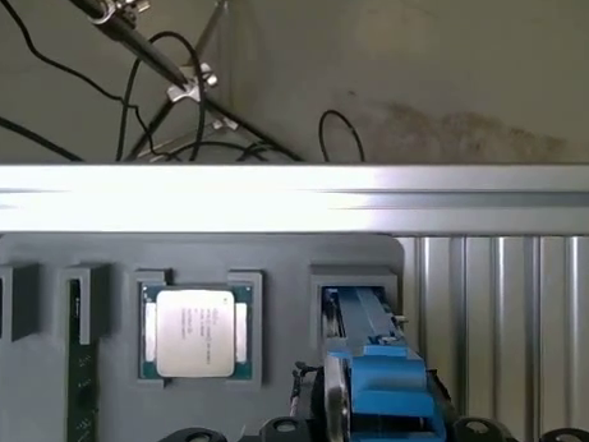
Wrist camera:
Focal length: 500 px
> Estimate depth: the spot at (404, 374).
The depth is 10.5 cm.
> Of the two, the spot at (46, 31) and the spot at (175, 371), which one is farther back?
That's the spot at (46, 31).
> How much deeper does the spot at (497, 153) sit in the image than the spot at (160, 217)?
About 80.4 cm.
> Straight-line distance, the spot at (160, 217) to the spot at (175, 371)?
7.6 cm or so.
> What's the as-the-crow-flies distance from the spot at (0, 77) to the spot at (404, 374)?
My estimate is 127.0 cm.
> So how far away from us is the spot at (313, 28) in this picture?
Roughly 108.7 cm from the viewpoint.
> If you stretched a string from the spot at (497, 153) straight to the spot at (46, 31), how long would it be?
Approximately 103.0 cm.
